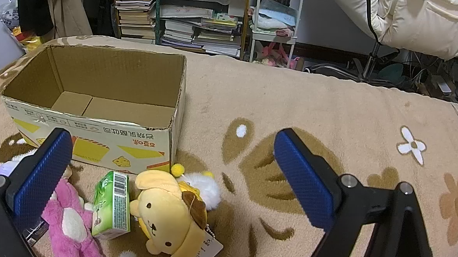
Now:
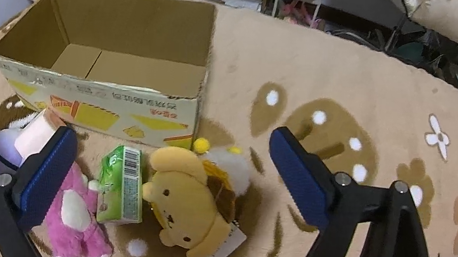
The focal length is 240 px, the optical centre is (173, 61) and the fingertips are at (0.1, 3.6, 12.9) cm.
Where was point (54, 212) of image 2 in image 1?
[56, 225]
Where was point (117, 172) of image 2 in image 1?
[108, 192]
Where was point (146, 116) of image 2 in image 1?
[130, 146]
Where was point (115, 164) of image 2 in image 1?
[106, 186]
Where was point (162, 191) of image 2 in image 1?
[145, 205]
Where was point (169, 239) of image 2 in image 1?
[154, 247]
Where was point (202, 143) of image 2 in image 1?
[178, 167]
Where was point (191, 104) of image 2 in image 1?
[164, 134]
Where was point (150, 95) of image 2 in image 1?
[133, 128]
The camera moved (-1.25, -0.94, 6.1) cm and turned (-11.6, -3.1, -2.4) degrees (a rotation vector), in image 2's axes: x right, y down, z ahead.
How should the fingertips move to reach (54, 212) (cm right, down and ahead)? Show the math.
Same point in image 1: (56, 225)
Lens distortion: too large to triangulate
Depth ~ 16.7 cm
Right of the camera ~ -10.8 cm
Down from the camera ~ 13.9 cm
From the fingertips = (right, down, depth) - fingertips = (-10.8, 13.9, 16.7) - (0.1, 3.6, 12.9) = (-10.9, 10.3, 3.8) cm
Would closing now pinch that exact spot? no
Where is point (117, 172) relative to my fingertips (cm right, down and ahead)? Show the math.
Same point in image 1: (108, 192)
Lens distortion: too large to triangulate
Depth ~ 20.1 cm
Right of the camera ~ -5.2 cm
Down from the camera ~ 10.3 cm
From the fingertips = (right, down, depth) - fingertips = (-5.2, 10.3, 20.1) - (0.1, 3.6, 12.9) = (-5.3, 6.7, 7.2) cm
Would closing now pinch that exact spot? no
